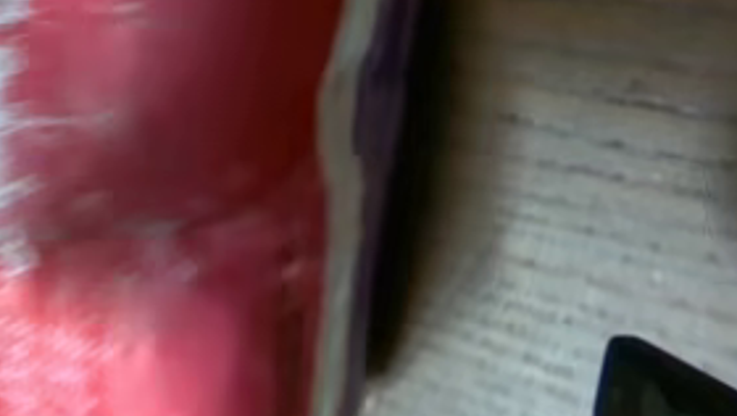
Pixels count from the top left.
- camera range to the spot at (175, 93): 0.091 m
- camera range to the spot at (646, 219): 0.124 m
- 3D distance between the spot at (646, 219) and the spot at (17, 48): 0.085 m
